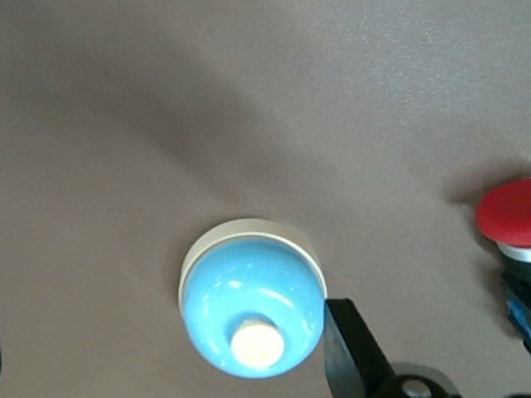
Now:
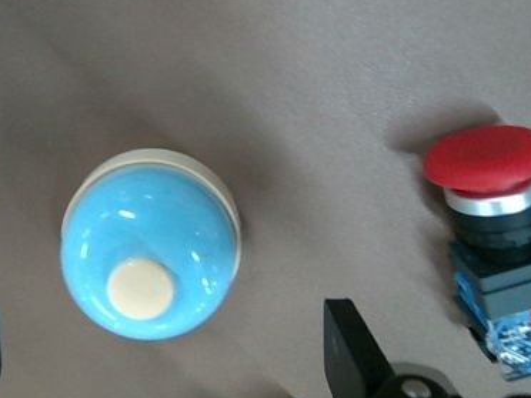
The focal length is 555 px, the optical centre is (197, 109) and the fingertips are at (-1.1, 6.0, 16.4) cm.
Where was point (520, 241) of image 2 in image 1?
out of view
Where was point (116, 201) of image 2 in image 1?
[225, 273]
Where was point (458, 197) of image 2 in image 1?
[509, 247]
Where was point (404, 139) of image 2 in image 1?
[456, 192]
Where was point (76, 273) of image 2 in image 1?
[200, 332]
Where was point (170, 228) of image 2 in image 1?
[272, 291]
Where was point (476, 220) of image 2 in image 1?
[525, 265]
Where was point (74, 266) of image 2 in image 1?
[198, 326]
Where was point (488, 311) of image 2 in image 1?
out of view
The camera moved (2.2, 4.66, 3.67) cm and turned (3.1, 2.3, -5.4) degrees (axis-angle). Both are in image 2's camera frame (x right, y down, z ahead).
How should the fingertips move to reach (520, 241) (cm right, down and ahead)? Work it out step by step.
In image 1: out of view, so can't triangulate
Depth by eye ≈ 16.9 cm
Right of the camera ≈ 10.0 cm
Down from the camera ≈ 4.1 cm
Offset = (right, down, depth) - fingertips = (10.0, 4.1, 16.9) - (-1.1, 6.0, 16.4) = (11.1, -1.9, 0.5) cm
Between the fingers? no
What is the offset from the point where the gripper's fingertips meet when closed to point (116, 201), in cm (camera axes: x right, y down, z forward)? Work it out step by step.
In image 1: (225, 273)
Lens distortion: small
Corrected for the turn = (225, 273) rotated by (-3.1, -2.3, 5.4) degrees = (186, 307)
Disparity in y = 307 - 201 = 106 px
Pixels from centre = 307 - 109 = 198 px
Depth = (focal length * move down - pixels from centre * move ahead) / disparity = (555 * 4.66 - 198 * 3.67) / 106 = (2586.3 - 726.66) / 106 = 1859.64 / 106 = 17.5 cm
Right of the camera = (x - centre x) * depth / focal length = (116 - 197) * 17.5 / 555 = -2.6 cm
Down from the camera = (y - centre y) * depth / focal length = (201 - 109) * 17.5 / 555 = 2.9 cm
Offset = (right, down, depth) - fingertips = (-2.6, 2.9, 17.5) - (-1.1, 6.0, 16.4) = (-1.5, -3.1, 1.1) cm
Between the fingers? no
